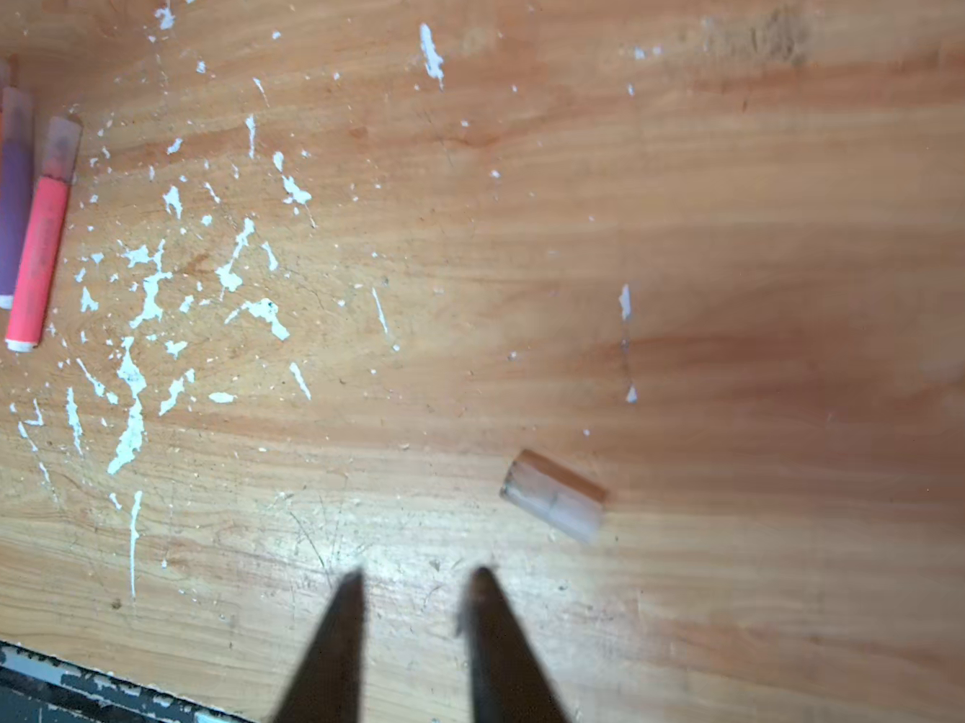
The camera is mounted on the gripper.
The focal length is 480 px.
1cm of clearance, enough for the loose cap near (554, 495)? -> Nope.
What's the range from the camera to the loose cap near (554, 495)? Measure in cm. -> 18.0cm.
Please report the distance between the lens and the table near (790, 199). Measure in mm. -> 175mm.
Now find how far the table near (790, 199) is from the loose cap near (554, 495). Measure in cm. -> 13.3cm.
